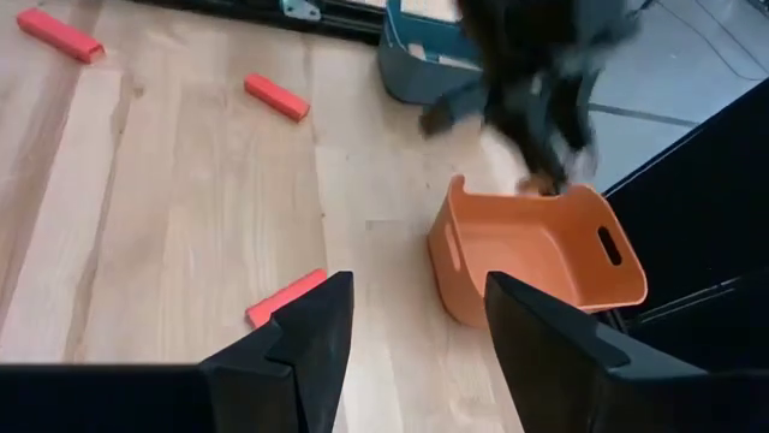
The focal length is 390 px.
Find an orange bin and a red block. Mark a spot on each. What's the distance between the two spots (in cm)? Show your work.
Orange bin: pixel (550, 239), depth ≈ 47.8 cm
Red block: pixel (284, 101), depth ≈ 44.4 cm
Gap in the image plane ≈ 35.8 cm
Depth gap = 47.8 − 44.4 = 3.4 cm
Total distance = √(gap in the image plane² + depth gap²) = √(35.8² + 3.4²) = 36.0 cm
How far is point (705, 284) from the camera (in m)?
1.194
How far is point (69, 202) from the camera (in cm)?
32.5
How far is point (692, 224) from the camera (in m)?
1.256
